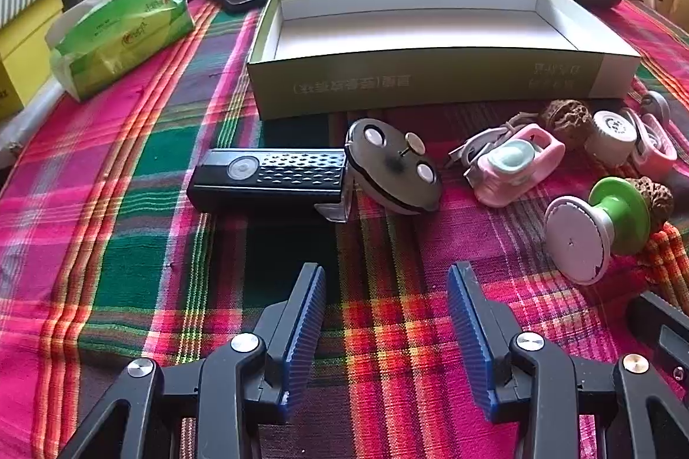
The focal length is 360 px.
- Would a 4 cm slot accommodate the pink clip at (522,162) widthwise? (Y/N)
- Y
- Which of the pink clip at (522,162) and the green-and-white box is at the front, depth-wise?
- the pink clip
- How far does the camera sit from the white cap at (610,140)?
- 15.7 cm
